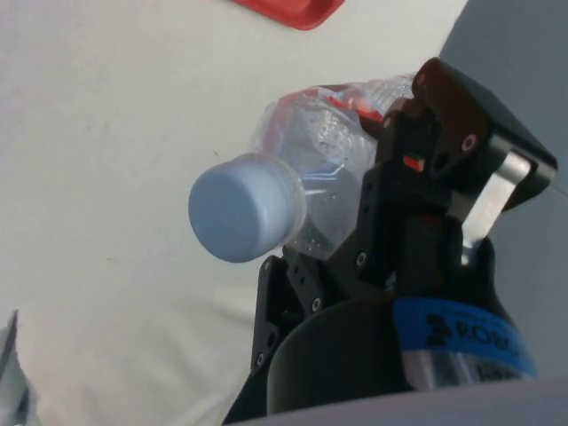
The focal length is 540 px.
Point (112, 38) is 0.0 cm above the table.
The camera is 42.7 cm above the table.
